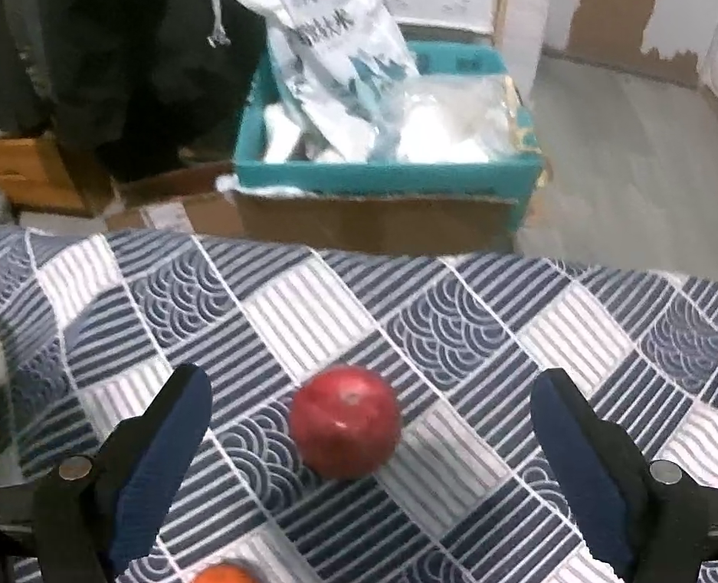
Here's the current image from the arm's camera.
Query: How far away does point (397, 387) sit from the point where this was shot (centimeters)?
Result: Estimated at 33.5 centimeters.
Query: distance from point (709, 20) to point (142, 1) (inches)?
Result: About 68.6 inches, straight-line.
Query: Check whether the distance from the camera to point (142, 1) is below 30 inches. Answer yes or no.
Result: yes
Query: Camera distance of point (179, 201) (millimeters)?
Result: I'd say 731 millimeters.
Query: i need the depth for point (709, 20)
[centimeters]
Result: 111.1 centimeters from the camera.
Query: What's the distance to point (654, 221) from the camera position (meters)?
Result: I'd say 0.949 meters.
